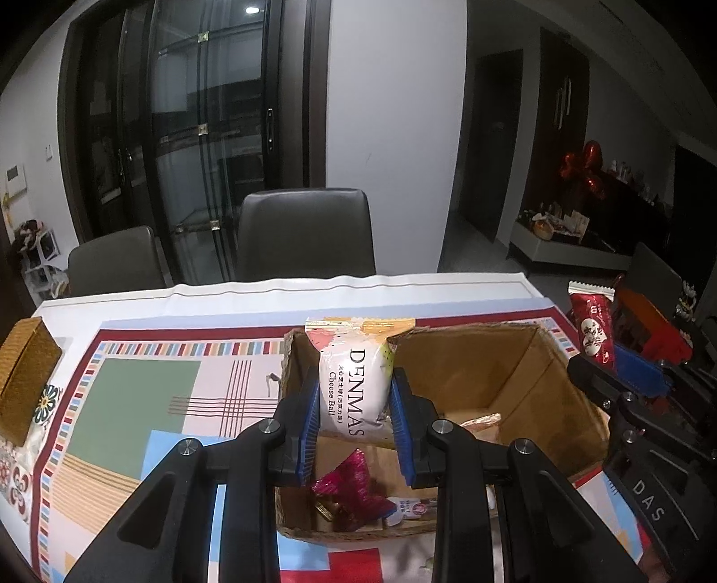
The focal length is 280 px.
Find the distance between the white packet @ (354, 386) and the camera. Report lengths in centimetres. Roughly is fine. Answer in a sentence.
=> The camera is separated from the white packet @ (354, 386) by 10 cm.
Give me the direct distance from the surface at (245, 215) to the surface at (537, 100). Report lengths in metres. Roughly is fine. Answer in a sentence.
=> In the real scene, the surface at (245, 215) and the surface at (537, 100) are separated by 2.43 m, point to point.
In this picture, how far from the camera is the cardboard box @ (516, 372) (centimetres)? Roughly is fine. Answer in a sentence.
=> The cardboard box @ (516, 372) lies at roughly 26 cm from the camera.
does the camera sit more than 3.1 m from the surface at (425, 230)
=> No
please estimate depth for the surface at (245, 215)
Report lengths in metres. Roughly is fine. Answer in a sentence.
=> In this image, the depth of the surface at (245, 215) is roughly 0.72 m.
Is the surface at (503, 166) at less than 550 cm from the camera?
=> Yes
